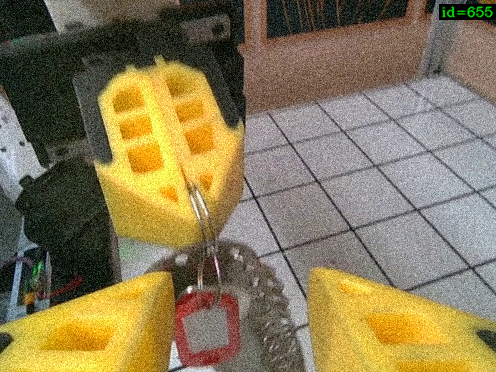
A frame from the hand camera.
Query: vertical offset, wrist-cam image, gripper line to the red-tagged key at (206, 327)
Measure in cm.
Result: 3.1 down
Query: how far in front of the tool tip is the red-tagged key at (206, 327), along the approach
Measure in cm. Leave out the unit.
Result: 1.5
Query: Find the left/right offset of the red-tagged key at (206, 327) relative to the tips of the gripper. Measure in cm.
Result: 1.0 to the left
